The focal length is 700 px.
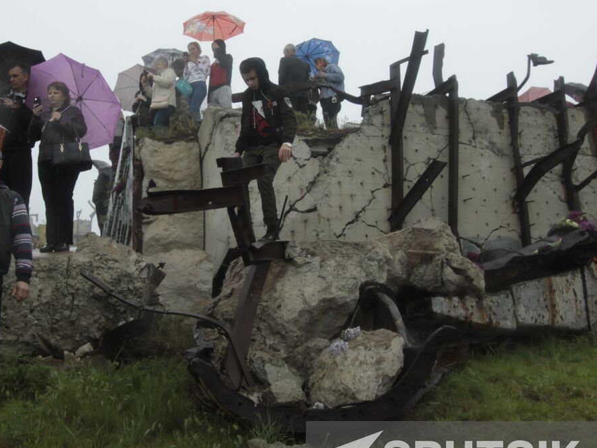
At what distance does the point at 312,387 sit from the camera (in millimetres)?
4842

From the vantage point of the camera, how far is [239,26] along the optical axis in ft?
37.4

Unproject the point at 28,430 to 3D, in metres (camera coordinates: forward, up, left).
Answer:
(4.35, -1.32, 1.72)

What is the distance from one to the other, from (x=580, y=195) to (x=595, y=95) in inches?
52.1

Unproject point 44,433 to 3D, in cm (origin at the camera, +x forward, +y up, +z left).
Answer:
(439, -134, 163)

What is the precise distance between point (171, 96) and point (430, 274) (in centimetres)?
444

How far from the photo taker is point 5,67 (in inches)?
263

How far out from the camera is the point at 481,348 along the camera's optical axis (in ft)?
22.0

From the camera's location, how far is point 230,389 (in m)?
4.33

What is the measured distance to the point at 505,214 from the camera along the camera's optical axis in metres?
8.45

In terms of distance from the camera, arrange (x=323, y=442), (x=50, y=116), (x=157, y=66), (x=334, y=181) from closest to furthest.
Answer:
(x=323, y=442) < (x=50, y=116) < (x=334, y=181) < (x=157, y=66)

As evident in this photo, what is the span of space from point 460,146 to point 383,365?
14.3 ft

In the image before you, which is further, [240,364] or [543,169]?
[543,169]

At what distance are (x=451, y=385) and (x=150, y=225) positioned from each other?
388 cm

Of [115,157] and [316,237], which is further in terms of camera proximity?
[115,157]

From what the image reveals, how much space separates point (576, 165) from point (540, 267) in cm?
255

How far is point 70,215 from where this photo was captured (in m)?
6.58

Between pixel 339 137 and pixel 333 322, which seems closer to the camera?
pixel 333 322

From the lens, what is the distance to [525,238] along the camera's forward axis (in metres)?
8.38

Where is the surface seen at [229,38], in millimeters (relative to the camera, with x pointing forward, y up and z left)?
(11217, 2988, 1111)

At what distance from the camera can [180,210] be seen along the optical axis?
434cm

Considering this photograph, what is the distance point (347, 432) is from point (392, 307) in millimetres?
1247

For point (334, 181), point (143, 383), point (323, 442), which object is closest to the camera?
point (323, 442)
